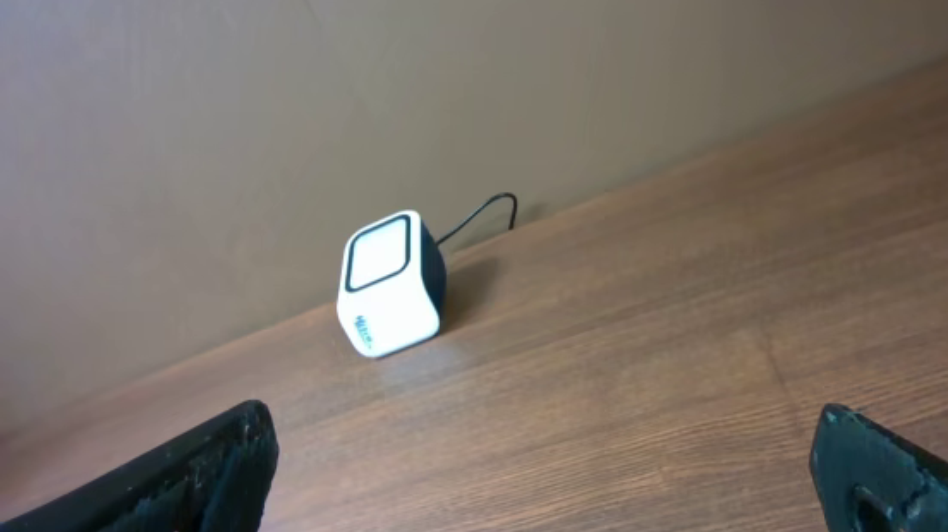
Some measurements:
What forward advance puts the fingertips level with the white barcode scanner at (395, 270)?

about 375 mm

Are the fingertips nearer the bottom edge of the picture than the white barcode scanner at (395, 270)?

yes

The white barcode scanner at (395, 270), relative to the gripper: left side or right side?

left

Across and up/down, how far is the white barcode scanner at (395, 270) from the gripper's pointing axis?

139 mm to the left, 179 mm down

